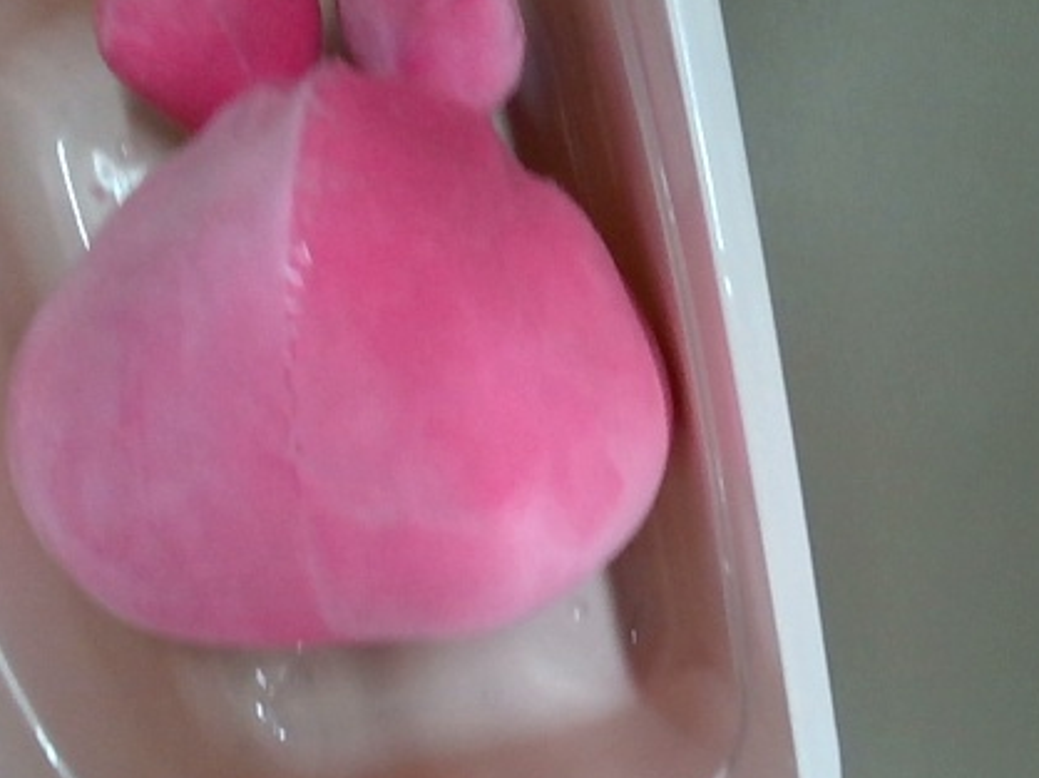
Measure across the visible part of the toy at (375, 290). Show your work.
Actual size ≈ 15.0 cm
Edge pixels: (55, 290), (627, 290)
Apparent size = 627 - 55 = 572 px
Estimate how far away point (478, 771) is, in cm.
35.4
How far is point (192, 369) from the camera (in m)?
0.224
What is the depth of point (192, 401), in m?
0.226
